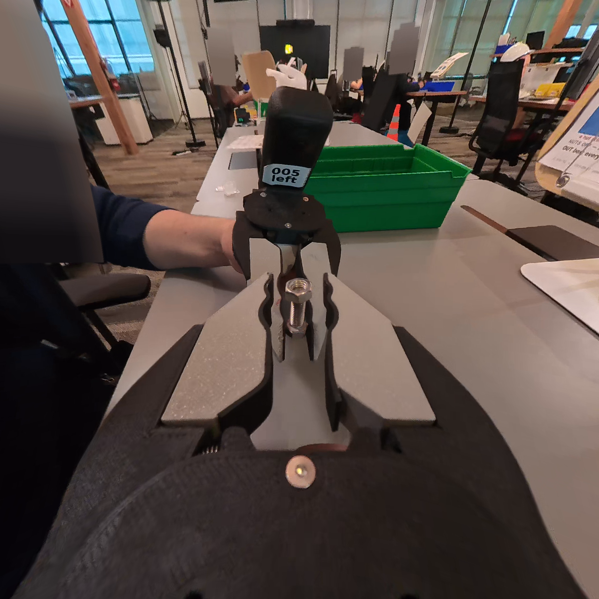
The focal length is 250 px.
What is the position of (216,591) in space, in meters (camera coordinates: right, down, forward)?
(-0.012, 0.043, 0.037)

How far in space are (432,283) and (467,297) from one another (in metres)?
0.044

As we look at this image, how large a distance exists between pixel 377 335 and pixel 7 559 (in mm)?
363

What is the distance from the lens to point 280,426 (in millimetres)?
211

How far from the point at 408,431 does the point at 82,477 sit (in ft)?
0.237

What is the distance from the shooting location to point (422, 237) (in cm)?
44.7

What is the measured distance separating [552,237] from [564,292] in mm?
178

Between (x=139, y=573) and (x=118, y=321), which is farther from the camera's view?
(x=118, y=321)

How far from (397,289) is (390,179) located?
0.183 meters

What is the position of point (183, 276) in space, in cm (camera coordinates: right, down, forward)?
(-17.3, -3.4, 37.4)

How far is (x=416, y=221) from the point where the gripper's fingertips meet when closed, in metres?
0.393

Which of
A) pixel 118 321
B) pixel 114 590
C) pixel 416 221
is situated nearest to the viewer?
pixel 114 590

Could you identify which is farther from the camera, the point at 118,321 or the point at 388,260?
the point at 118,321

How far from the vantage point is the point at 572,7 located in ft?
12.618

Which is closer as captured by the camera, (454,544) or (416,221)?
(454,544)

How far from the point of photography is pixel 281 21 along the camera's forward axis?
4925 millimetres

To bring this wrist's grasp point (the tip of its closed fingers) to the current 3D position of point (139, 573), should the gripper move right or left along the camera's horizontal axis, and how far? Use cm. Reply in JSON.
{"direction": "left", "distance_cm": 2.4}

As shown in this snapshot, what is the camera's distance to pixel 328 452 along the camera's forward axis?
0.175ft

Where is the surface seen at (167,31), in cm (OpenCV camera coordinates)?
(-217.9, -440.1, 413.4)

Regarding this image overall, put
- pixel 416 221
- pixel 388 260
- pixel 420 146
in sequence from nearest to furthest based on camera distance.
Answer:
pixel 388 260 < pixel 416 221 < pixel 420 146

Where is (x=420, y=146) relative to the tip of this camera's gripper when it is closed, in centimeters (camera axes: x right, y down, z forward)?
(25.8, -31.1, 38.2)

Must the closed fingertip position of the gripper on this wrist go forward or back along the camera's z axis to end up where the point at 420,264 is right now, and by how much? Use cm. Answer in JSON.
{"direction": "forward", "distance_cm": 23.2}

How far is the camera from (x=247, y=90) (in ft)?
10.744

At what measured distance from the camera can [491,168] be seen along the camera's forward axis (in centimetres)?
313.9

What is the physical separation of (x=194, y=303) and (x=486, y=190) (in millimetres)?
713

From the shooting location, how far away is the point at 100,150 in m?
4.545

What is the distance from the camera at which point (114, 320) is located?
4.508 feet
